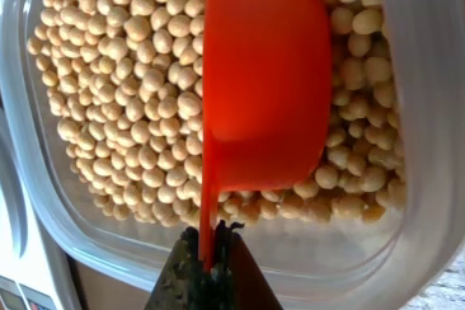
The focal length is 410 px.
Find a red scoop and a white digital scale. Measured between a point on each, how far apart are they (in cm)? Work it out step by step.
Red scoop: pixel (268, 51), depth: about 9.8 cm
White digital scale: pixel (22, 257), depth: about 34.0 cm
Difference in the image plane: about 20.8 cm
Depth difference = 34.0 - 9.8 = 24.2 cm
Distance = sqrt(difference in the image plane^2 + depth difference^2) = sqrt(20.8^2 + 24.2^2) = 31.9 cm
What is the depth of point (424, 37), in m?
0.066
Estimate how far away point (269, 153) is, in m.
0.102
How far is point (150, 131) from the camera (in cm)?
14.1
